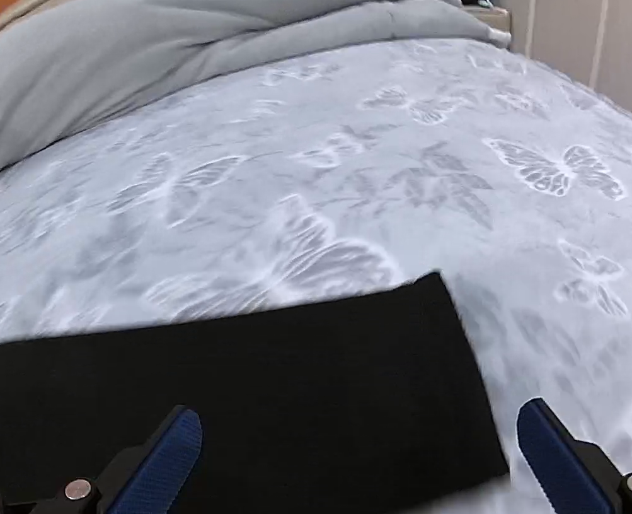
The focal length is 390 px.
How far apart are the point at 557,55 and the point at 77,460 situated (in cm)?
161.7

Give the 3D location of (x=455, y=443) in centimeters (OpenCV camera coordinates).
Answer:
(5.7, 7.7, 14.1)

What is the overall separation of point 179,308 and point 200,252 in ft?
0.166

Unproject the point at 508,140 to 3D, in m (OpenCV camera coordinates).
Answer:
(0.184, -0.118, 0.334)

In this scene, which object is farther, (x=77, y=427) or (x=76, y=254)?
(x=76, y=254)

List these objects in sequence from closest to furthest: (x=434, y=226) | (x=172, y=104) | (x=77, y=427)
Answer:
(x=77, y=427)
(x=434, y=226)
(x=172, y=104)

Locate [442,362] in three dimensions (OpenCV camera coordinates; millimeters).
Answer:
(58, 48, 167)

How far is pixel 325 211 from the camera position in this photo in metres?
0.284

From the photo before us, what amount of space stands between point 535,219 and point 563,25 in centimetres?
131.8

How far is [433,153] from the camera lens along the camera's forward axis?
0.328m

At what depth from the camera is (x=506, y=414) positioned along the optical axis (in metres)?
0.152

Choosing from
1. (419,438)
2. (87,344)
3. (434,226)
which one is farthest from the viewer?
(434,226)

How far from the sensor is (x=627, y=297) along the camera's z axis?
184 mm

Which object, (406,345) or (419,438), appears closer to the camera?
(419,438)

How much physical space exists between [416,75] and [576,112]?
0.227 m

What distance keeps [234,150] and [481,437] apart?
1.134 ft

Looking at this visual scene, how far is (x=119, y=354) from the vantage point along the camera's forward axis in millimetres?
202

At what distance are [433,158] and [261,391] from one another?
0.245 metres

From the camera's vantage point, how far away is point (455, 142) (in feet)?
1.117

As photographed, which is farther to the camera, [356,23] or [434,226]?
[356,23]

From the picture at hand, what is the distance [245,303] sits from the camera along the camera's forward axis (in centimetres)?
22.9

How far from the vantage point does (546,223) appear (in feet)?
0.794

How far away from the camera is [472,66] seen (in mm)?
526
